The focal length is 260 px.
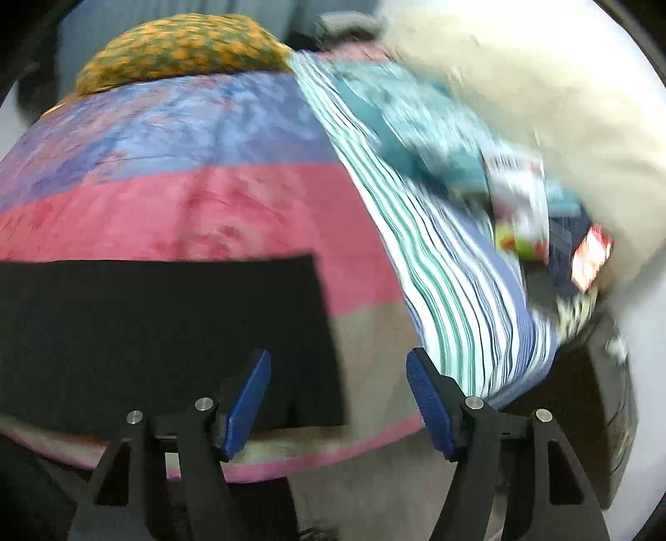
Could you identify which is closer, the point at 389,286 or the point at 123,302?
the point at 123,302

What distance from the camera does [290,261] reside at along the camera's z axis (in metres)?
0.244

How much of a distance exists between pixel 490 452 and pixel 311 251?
0.784ft

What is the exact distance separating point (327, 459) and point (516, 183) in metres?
0.464

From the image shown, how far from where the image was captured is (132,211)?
0.234 m

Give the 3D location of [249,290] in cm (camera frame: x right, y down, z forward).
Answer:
(-7.3, 0.4, 21.3)

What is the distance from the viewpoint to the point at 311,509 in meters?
0.453

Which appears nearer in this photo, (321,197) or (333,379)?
(333,379)

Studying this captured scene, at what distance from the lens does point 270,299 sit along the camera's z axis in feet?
0.703

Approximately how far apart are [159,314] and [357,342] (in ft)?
0.568

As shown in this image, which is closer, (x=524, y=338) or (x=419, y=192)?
(x=524, y=338)

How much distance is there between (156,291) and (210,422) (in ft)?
0.571

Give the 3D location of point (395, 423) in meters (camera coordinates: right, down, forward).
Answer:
(0.055, 0.125, 0.209)

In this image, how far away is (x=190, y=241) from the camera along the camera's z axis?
0.232 metres

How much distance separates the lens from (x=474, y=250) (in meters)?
0.338

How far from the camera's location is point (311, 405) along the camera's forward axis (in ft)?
0.579

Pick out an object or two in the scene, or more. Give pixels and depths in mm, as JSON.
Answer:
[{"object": "striped sheet", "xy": [450, 291], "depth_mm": 276}, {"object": "pants", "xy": [167, 333], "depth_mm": 174}, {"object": "cover", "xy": [208, 208], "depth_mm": 264}]

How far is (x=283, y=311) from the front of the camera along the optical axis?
0.210 metres
